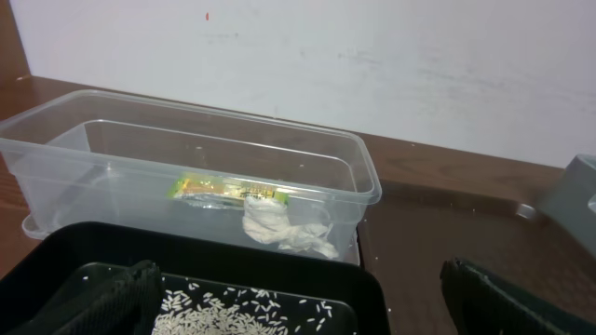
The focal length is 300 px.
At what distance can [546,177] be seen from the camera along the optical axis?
58.7 centimetres

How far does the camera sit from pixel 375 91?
0.575 m

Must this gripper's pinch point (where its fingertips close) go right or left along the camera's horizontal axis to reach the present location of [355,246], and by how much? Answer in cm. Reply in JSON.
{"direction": "right", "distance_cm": 5.9}

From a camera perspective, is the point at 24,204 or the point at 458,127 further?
the point at 458,127

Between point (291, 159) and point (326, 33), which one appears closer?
point (291, 159)

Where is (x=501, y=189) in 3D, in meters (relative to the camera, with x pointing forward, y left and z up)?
(0.515, -0.345, -0.036)

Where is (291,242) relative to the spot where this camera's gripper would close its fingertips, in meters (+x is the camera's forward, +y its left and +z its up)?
(0.192, 0.007, -0.037)

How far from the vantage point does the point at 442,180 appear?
19.86 inches

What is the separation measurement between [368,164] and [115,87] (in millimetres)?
551

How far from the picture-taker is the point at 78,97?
0.314m

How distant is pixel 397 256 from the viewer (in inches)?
13.14

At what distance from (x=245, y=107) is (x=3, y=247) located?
0.416 metres

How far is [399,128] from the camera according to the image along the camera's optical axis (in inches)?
24.02

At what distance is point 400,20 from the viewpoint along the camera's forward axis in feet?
1.680

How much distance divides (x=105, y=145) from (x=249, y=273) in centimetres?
24.7

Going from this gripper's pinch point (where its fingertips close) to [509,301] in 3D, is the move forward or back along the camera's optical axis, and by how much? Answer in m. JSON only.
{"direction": "back", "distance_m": 0.029}

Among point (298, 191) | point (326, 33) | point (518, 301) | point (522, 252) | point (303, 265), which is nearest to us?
point (518, 301)

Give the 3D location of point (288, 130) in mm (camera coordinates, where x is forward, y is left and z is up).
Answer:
(347, 14, 43)

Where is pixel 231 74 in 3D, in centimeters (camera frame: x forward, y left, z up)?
(57.2, 13.1, 17.7)

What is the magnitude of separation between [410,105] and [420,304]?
40.4 cm

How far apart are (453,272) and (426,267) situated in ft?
0.866

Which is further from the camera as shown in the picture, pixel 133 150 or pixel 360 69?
pixel 360 69

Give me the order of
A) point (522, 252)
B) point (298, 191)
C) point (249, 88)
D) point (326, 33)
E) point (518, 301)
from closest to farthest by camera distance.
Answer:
1. point (518, 301)
2. point (298, 191)
3. point (522, 252)
4. point (326, 33)
5. point (249, 88)

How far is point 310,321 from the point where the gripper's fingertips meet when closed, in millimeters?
183

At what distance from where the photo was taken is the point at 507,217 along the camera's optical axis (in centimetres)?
44.0

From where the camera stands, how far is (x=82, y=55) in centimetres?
56.6

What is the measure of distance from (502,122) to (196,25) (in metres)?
0.607
